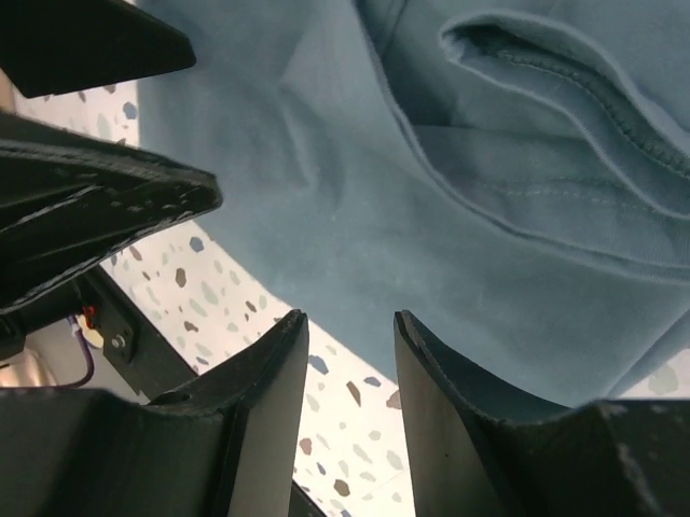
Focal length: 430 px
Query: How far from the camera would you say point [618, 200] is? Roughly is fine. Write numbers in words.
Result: Thirteen centimetres.
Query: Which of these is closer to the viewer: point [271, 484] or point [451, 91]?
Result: Point [271, 484].
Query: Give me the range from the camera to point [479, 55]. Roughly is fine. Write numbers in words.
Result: Twelve centimetres.
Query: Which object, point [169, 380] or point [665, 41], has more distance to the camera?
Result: Point [169, 380].
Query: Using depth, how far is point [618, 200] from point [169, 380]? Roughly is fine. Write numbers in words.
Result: Forty centimetres.
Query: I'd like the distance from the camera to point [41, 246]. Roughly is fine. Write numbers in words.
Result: Thirteen centimetres.
